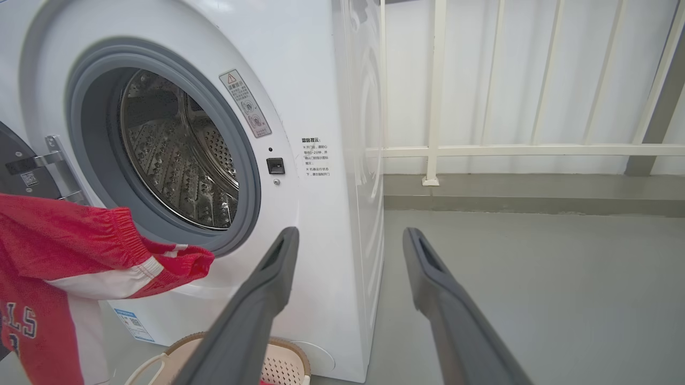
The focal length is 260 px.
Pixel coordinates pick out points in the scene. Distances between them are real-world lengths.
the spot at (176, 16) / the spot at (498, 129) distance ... 1078 millimeters.
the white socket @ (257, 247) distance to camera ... Not in frame.
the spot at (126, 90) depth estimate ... 427 millimeters.
